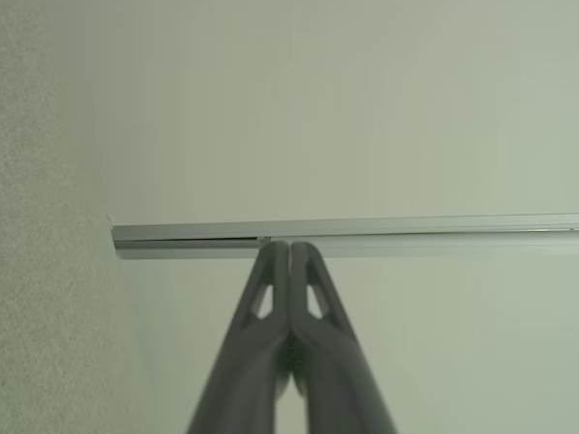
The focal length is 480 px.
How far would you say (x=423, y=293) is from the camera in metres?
0.801

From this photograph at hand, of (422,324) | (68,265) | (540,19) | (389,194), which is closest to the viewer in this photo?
(68,265)

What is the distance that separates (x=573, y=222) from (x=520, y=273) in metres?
0.115

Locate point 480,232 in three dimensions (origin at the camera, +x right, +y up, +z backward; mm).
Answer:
(309, -24, -755)

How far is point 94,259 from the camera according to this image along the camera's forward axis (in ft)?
1.245

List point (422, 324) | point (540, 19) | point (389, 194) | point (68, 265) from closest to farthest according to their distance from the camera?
point (68, 265) → point (540, 19) → point (389, 194) → point (422, 324)

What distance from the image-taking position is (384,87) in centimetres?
65.8

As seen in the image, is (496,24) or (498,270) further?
(498,270)

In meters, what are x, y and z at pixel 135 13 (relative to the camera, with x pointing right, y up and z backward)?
(-0.197, 0.264, -0.619)

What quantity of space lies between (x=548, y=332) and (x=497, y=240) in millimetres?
220

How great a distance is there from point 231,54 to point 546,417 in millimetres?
871

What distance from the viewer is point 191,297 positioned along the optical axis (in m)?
0.813

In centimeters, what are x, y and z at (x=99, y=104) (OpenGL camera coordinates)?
(-26.4, 15.9, -67.3)

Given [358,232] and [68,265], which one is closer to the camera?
[68,265]

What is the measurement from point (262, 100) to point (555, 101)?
0.411m

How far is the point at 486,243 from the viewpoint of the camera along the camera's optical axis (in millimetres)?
752

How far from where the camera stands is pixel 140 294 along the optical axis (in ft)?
2.666

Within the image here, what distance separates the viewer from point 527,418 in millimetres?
898

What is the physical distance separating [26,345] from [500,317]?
760 millimetres

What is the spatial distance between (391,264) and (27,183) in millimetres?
600

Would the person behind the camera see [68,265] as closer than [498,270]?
Yes

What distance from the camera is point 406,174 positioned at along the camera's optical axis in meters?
0.713

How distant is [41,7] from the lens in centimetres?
32.5
